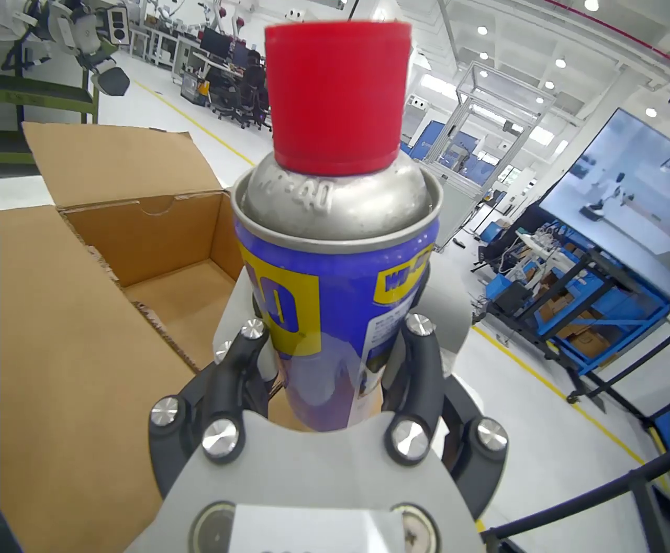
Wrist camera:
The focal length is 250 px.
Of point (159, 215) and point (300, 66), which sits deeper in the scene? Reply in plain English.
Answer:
Point (159, 215) is the more distant one.
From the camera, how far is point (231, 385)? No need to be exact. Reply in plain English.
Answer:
That's 0.07 m.
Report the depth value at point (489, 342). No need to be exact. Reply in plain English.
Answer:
About 2.08 m from the camera.
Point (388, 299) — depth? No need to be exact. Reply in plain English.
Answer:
Roughly 0.07 m from the viewpoint.
